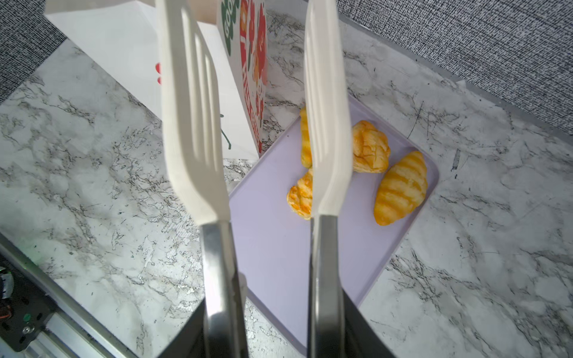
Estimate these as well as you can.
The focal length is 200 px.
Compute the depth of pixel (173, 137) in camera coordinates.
Estimated at 0.060 metres.
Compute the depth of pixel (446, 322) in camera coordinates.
Estimated at 0.320 metres.
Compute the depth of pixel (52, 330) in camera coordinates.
Estimated at 0.319 metres.
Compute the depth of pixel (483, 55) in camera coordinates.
Estimated at 0.389 metres.
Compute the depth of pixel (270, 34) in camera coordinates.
Estimated at 0.440 metres.
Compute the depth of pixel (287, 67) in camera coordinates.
Estimated at 0.422 metres.
